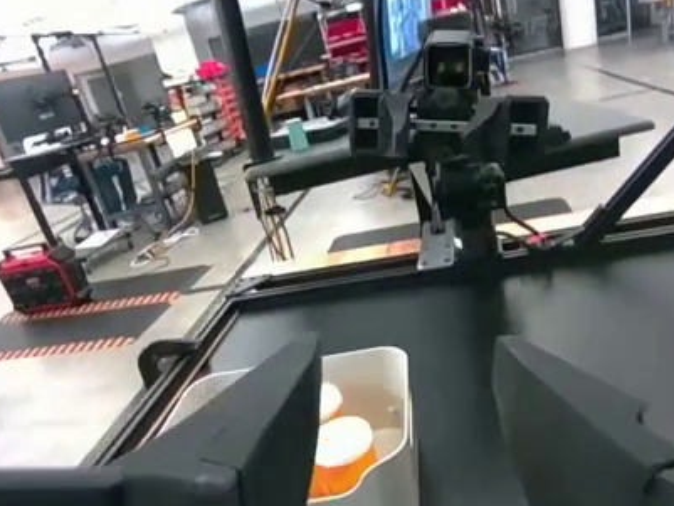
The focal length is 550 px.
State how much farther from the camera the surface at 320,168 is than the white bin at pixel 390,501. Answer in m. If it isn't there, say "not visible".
0.69 metres
